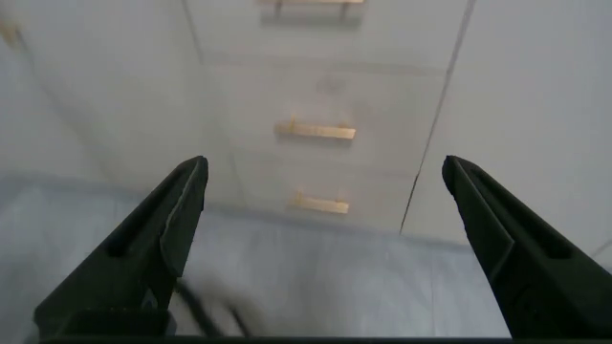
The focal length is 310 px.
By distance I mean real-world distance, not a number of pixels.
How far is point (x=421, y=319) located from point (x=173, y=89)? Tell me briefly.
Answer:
The 3D distance between point (x=421, y=319) and point (x=173, y=89) comes to 73.4cm.
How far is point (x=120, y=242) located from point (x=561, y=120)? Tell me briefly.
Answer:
The 3D distance between point (x=120, y=242) and point (x=561, y=120) comes to 57.8cm.
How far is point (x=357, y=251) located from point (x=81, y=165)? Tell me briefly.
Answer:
The 3D distance between point (x=357, y=251) and point (x=81, y=165) comes to 81.5cm.
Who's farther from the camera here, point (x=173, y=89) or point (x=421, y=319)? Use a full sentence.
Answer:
Of point (x=173, y=89) and point (x=421, y=319), the one farther from the camera is point (x=421, y=319).
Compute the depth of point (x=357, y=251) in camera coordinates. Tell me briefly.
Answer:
Along the camera's viewing axis, point (x=357, y=251) is 84.2cm out.
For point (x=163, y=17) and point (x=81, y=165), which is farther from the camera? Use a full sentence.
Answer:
Comparing point (x=163, y=17) with point (x=81, y=165), the object at greater depth is point (x=81, y=165).
